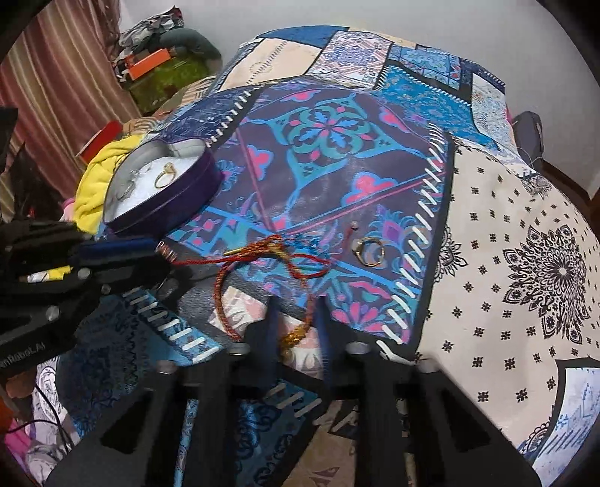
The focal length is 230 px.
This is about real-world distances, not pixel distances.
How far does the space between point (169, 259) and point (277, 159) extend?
0.11 metres

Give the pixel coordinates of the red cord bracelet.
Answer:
[263, 270]

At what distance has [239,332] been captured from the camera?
0.12m

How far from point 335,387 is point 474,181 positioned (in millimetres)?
175

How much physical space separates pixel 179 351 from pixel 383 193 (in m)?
0.16

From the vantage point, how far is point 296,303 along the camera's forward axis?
125mm

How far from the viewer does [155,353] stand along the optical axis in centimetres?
10.8

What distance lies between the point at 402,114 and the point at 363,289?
176 millimetres

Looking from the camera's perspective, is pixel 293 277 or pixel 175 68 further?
pixel 175 68

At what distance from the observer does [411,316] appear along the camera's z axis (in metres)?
0.11

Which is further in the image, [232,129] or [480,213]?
[232,129]

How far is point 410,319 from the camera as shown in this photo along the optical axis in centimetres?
11.3

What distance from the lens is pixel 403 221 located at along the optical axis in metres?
0.14

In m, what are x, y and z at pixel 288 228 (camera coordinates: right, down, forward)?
(-0.003, -0.013, 0.152)

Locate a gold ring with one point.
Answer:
[369,251]

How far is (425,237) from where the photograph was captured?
0.445 feet

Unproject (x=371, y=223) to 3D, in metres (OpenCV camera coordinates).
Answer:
(0.051, -0.016, 0.145)

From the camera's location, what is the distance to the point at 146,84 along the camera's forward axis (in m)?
1.02

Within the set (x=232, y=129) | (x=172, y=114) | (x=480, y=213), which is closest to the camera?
(x=480, y=213)

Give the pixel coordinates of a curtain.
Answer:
(56, 75)

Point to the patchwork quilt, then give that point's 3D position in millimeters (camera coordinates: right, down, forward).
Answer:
(338, 142), at (35, -81, 164)
